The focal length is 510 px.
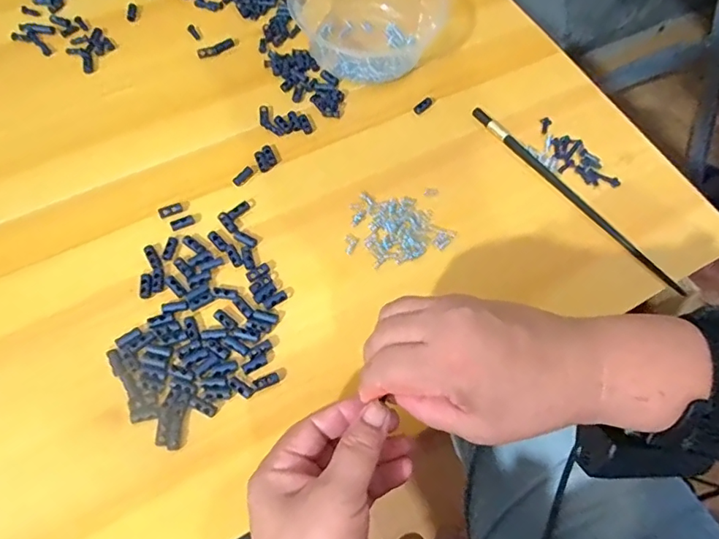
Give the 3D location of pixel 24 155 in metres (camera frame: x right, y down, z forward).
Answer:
(-0.279, -0.095, 0.429)

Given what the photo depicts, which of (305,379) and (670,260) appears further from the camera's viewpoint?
(670,260)

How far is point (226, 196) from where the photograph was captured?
425mm

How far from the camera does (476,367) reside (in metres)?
0.24

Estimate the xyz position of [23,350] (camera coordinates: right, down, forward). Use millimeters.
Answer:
(-227, 54, 346)

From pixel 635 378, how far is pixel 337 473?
150 mm

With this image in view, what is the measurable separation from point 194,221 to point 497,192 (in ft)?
0.83

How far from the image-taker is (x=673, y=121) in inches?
44.58

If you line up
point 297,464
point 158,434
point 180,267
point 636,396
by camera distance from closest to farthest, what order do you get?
point 636,396, point 297,464, point 158,434, point 180,267

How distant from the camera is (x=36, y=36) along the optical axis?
480 millimetres

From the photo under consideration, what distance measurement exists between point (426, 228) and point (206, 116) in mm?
220

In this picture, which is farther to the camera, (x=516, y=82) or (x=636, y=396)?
(x=516, y=82)

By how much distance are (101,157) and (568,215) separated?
1.302ft

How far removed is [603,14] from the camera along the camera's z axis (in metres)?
1.04

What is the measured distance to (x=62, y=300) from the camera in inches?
14.43

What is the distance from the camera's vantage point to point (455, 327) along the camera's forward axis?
24.4 centimetres

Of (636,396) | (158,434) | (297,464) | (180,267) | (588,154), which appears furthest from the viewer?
(588,154)

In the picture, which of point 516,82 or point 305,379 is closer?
point 305,379

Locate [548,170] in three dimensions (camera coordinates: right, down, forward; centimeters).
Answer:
(16.5, -8.6, 44.9)

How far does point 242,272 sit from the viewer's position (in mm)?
395

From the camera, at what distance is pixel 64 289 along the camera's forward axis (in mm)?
371

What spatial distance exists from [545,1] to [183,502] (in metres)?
1.01

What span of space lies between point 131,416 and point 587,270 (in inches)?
14.09
